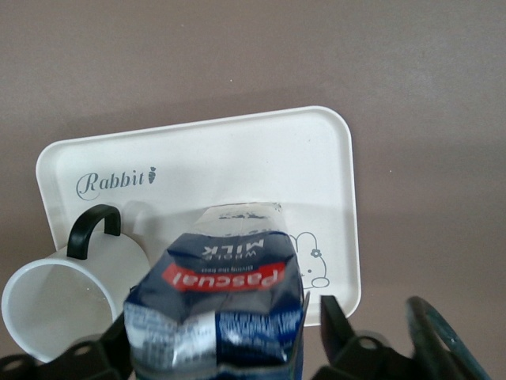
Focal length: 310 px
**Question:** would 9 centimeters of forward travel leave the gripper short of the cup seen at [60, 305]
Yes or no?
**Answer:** Yes

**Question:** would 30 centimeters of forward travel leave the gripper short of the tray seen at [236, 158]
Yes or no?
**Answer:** No

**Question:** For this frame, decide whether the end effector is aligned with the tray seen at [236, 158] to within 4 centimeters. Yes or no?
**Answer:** No

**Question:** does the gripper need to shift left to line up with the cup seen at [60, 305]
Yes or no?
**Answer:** Yes

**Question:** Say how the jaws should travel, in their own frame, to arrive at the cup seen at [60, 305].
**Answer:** Left 17.2 centimeters, down 6.2 centimeters, forward 11.8 centimeters

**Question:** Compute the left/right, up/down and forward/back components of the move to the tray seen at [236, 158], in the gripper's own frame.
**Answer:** Left 0.5 centimeters, up 7.5 centimeters, forward 14.0 centimeters

